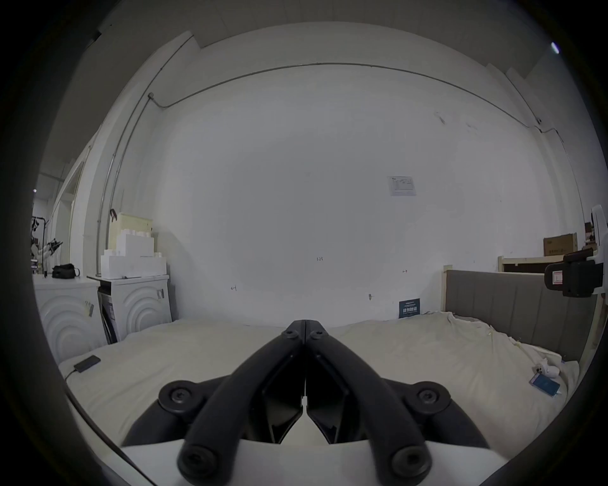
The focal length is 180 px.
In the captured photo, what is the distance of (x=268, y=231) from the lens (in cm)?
126.3

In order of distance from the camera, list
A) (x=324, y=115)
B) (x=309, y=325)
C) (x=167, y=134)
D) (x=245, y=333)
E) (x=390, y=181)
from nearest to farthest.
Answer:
(x=309, y=325)
(x=245, y=333)
(x=390, y=181)
(x=324, y=115)
(x=167, y=134)

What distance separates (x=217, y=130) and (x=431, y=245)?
2.149 meters

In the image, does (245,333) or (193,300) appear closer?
(245,333)

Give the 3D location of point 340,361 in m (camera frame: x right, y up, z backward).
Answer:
(0.015, -0.051, -0.065)

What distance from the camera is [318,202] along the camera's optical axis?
1.247 meters

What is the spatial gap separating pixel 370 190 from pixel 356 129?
1.885 feet

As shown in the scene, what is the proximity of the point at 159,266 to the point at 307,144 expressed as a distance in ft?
5.144

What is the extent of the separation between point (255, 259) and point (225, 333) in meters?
0.550

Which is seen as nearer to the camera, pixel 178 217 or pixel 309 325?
pixel 309 325

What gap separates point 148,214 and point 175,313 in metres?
1.059

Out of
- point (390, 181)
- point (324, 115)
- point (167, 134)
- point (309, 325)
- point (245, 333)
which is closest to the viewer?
point (309, 325)

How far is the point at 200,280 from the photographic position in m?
1.282

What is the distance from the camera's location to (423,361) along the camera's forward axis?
51.6 centimetres

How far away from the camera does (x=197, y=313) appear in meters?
1.260

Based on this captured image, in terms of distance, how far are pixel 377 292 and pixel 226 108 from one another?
2.237 m

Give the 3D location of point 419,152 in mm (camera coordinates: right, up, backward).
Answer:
(985, 788, -1207)

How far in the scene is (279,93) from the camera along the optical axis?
1.382 metres

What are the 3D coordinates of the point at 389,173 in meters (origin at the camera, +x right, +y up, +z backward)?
(0.656, 0.541, -1.217)

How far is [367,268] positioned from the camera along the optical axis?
1.176m

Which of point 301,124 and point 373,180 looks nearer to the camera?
point 373,180

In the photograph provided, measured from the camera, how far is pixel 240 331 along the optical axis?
100.7 centimetres

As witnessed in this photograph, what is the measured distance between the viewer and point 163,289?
112.5 cm
